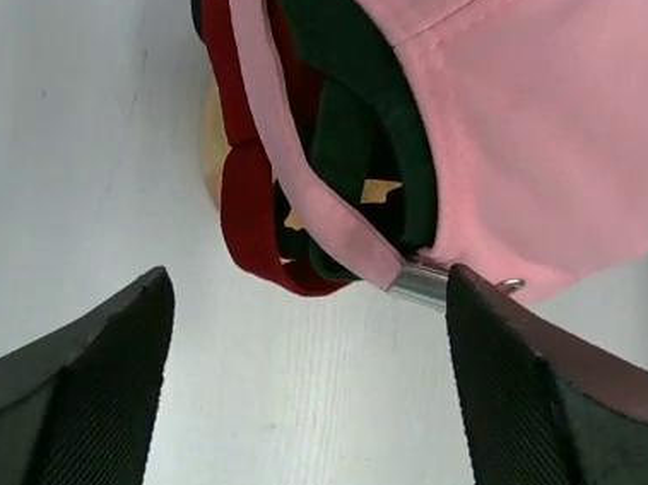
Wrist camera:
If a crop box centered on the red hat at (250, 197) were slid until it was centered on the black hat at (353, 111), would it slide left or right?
right
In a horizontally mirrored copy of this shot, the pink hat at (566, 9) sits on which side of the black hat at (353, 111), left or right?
left
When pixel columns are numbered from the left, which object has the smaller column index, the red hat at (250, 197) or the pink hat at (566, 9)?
the red hat
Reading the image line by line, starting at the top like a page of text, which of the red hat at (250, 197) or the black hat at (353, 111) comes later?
the red hat
